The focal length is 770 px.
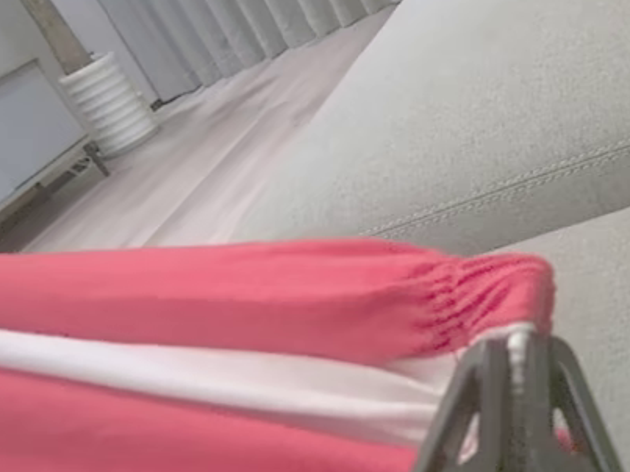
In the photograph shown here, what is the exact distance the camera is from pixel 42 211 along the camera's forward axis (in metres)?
3.27

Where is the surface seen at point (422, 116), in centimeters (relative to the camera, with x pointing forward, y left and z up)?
(62.6, -8.6, 9.6)

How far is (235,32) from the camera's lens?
4109mm

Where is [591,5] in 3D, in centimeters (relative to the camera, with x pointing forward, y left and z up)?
(65.1, -23.7, 20.2)

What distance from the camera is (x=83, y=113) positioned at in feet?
11.35

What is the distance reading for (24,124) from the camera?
308.7 cm

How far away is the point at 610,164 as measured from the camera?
18.82 inches

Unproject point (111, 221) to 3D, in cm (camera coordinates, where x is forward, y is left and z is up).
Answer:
(260.8, 60.4, 3.8)

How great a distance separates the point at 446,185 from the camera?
54.5 centimetres

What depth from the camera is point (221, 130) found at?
10.009ft

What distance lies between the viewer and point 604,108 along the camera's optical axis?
1.638 ft

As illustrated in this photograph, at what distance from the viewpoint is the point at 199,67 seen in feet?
14.01
